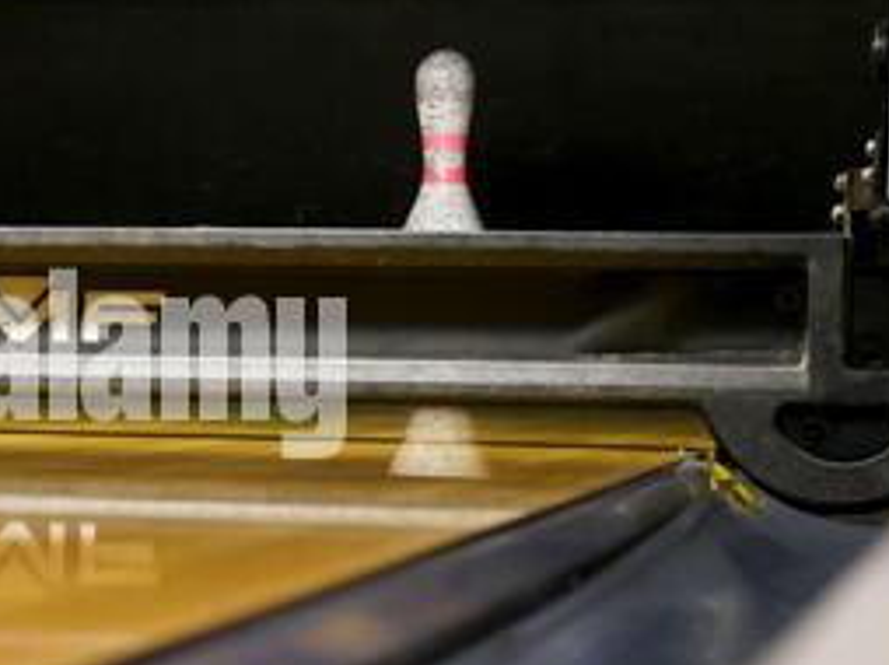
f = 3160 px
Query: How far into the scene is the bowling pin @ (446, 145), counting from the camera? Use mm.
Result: ~3463 millimeters
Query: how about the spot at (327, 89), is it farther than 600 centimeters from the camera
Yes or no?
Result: No
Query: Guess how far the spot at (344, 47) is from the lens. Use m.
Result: ~3.961 meters
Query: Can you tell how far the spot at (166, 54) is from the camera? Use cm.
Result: ~397.6 centimeters
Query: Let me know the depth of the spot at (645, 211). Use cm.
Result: ~393.2 centimeters
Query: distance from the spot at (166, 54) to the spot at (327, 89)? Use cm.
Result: ~20.8 centimeters
